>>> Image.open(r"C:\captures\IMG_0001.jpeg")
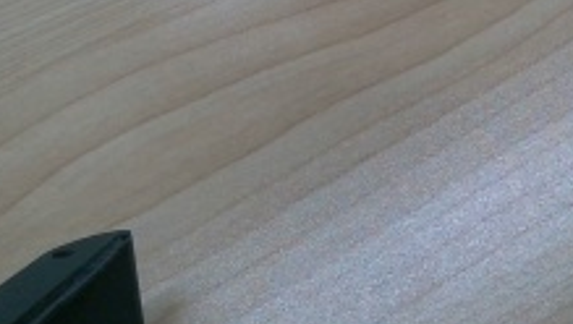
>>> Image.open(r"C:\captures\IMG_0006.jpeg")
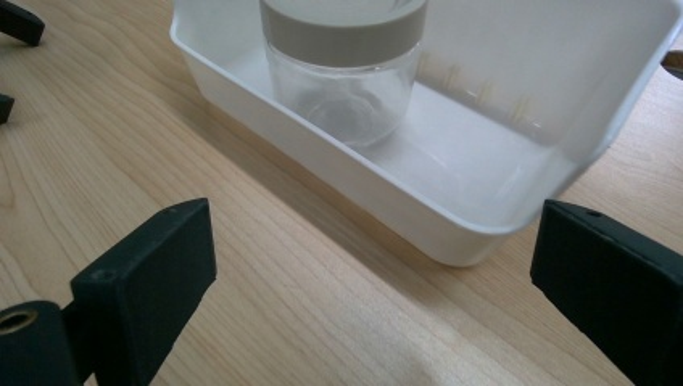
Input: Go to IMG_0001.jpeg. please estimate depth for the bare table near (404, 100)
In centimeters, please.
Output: 12.0
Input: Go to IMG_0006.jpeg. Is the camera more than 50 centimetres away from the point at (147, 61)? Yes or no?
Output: No.
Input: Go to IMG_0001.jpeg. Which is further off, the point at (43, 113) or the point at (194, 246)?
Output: point at (43, 113)
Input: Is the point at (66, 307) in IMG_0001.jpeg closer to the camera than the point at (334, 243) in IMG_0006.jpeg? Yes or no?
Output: Yes.
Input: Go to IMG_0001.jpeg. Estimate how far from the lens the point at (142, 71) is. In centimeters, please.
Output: 13.2
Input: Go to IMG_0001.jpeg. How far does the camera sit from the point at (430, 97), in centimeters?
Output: 11.9
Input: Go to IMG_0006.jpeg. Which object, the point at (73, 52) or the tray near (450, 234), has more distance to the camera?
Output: point at (73, 52)
